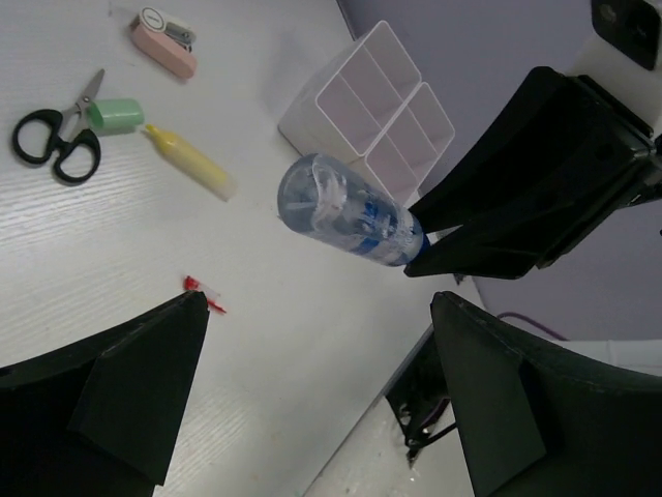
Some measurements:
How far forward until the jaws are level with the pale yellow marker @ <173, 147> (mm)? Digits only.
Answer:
238
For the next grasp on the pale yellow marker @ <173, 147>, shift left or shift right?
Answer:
left
